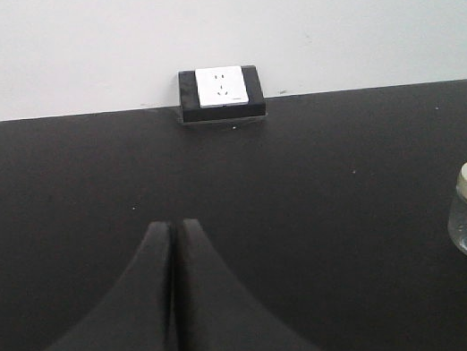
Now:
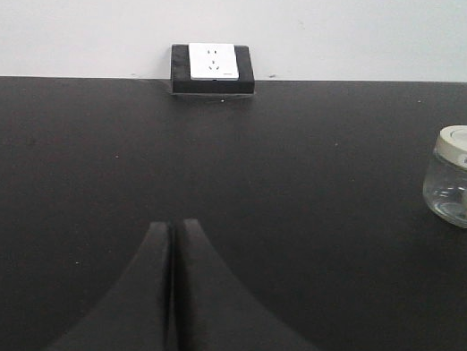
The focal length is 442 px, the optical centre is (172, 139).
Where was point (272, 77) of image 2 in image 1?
[283, 93]
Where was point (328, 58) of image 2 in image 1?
[339, 69]
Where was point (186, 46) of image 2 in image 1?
[193, 72]
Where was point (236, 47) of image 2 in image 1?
[243, 68]
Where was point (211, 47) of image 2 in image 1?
[218, 71]
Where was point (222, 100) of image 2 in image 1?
[233, 127]
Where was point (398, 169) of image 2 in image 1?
[420, 196]
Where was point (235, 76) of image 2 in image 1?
[245, 100]
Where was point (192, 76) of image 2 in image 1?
[201, 104]
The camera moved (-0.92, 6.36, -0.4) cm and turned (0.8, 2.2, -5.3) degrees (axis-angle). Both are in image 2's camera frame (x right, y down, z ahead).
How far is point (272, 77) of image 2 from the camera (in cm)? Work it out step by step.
In image 1: (283, 93)
Lens distortion: small
Without the rotation = (283, 93) rotated by (-0.8, -2.2, 5.3) degrees = (268, 109)
Shift in y = 109 - 77 = 32 px
Pixels from centre = 109 - 139 = -30 px
Depth = (focal length × move down - pixels from centre × move ahead) / shift = (442 × 6.36 - (-30) × (-0.4)) / 32 = (2811.12 - 12) / 32 = 2799.12 / 32 = 87.5 cm
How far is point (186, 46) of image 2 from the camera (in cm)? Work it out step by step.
In image 1: (193, 72)
Lens distortion: small
Without the rotation = (193, 72) rotated by (-0.8, -2.2, 5.3) degrees = (182, 80)
Shift in y = 80 - 46 = 34 px
Pixels from centre = 80 - 139 = -59 px
Depth = (focal length × move down - pixels from centre × move ahead) / shift = (442 × 6.36 - (-59) × (-0.4)) / 34 = (2811.12 - 23.6) / 34 = 2787.52 / 34 = 82.0 cm
